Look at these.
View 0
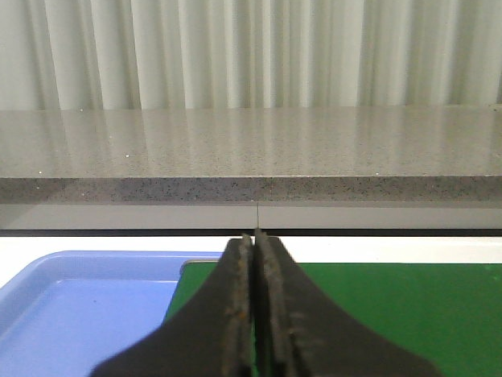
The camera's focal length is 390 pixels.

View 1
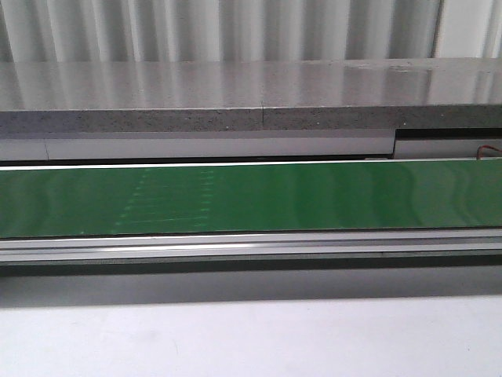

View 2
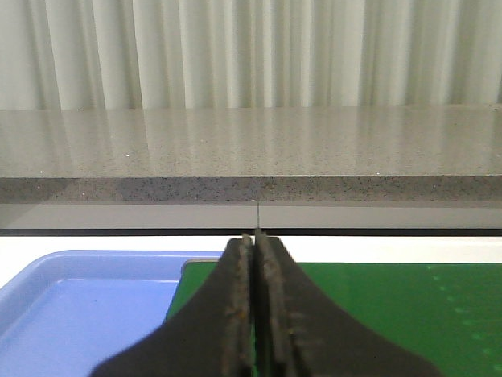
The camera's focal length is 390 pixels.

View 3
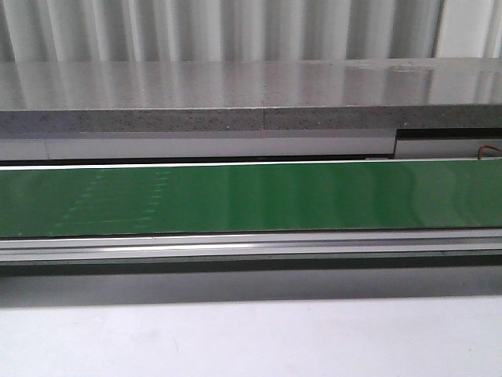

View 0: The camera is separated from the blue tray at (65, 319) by 17 inches.
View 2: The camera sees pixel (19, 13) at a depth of 41 inches.
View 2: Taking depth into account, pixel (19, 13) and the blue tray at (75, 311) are 37 inches apart.
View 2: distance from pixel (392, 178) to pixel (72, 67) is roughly 37 inches
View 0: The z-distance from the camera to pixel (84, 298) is 18 inches.
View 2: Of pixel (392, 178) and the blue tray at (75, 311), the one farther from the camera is pixel (392, 178).
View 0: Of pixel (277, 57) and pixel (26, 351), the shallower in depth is pixel (26, 351).
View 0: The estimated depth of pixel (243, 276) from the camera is 4 inches.
